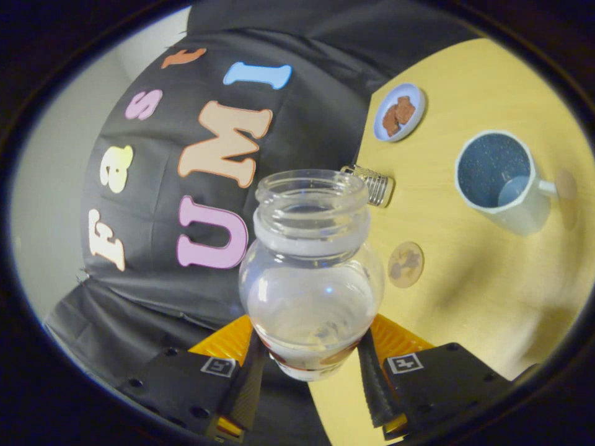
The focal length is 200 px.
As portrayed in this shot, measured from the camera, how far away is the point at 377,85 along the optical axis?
2.067 feet

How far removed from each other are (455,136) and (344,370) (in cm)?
61.0

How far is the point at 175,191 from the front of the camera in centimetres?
67.8

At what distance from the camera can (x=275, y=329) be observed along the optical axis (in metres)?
0.076

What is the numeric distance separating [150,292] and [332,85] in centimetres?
135.1

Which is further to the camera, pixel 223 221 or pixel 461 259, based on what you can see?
pixel 223 221

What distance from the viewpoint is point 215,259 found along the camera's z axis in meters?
0.756

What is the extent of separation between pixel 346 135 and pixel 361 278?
75.9 centimetres

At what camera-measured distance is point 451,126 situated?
251 millimetres

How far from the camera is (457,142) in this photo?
24.0 cm

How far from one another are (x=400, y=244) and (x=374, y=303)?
0.994 ft

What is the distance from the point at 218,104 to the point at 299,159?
43.1cm

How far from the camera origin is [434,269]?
0.246 meters

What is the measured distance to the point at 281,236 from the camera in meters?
0.070

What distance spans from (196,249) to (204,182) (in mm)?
301

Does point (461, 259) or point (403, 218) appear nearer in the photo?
point (461, 259)

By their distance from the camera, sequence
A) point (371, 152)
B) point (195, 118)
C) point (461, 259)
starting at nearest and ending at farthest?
point (461, 259) < point (371, 152) < point (195, 118)

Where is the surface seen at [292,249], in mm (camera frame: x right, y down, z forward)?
(-2, 10, 70)

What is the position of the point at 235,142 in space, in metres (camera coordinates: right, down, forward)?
(-0.232, -0.337, 0.668)

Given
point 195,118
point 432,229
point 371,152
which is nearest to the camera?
point 432,229

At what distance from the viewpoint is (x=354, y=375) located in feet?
0.992

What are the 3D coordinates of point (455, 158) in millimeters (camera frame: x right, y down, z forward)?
(259, -128, 245)

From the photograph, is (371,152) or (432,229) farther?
(371,152)
